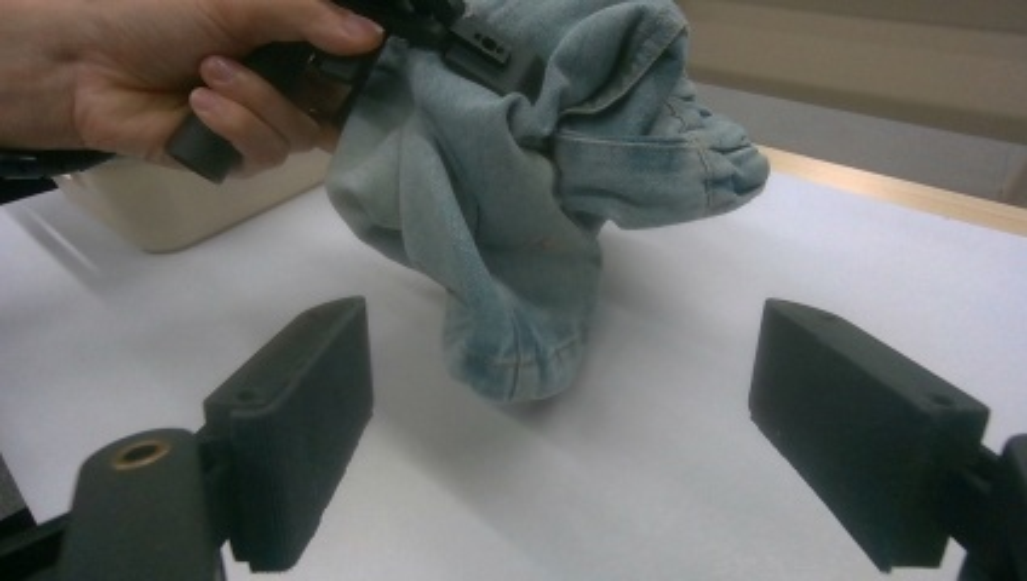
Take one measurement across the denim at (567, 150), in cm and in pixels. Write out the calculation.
True size ~ 13.2 cm
Edges: (408, 265), (683, 67)
Apparent size = sqrt((683 - 408)**2 + (265 - 67)**2) = 339 px
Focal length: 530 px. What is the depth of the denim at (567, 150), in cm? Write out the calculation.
Distance from the camera = focal length * true size / apparent size = 530 * 13.2 / 339 = 20.6 cm
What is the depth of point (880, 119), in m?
1.83
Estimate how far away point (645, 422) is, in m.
0.27
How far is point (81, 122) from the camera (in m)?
0.20
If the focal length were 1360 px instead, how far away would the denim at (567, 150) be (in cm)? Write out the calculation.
Distance from the camera = focal length * true size / apparent size = 1360 * 13.2 / 339 = 53.0 cm
